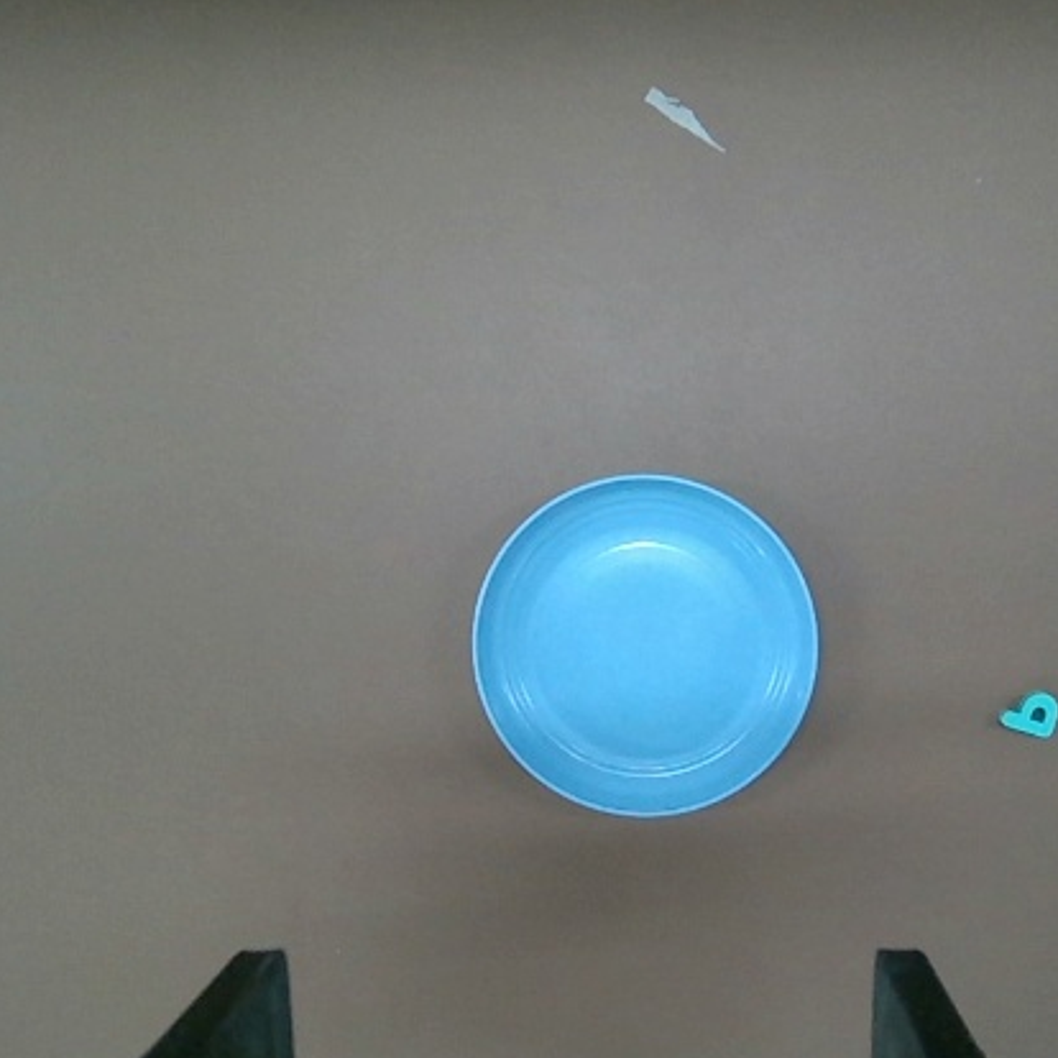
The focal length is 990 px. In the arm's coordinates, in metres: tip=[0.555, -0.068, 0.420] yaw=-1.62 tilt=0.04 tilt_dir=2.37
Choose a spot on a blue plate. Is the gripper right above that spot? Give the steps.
Blue plate: at (647, 645)
Where the gripper would land: (651, 617)
Offset right in the image ~ -0.003 m
Offset up in the image ~ -0.017 m
Image right, in the arm's axes = (cos(yaw), sin(yaw)) = (cos(-1.62), sin(-1.62)) = (-0.049, -0.999)
Image up, in the arm's axes = (-sin(yaw), cos(yaw)) = (0.999, -0.049)
Move = offset right * image right + offset up * image up = -0.003 * (-0.049, -0.999) + (-0.017) * (0.999, -0.049) = (-0.017, 0.004) m
Goal = tip + move = (0.555, -0.068) + (-0.017, 0.004) = (0.538, -0.064) m
Length of the move = sqrt((-0.017)**2 + 0.004**2) = 0.017 m
Lined up (within 0.02 m)? 0.017 < 0.02, so yes
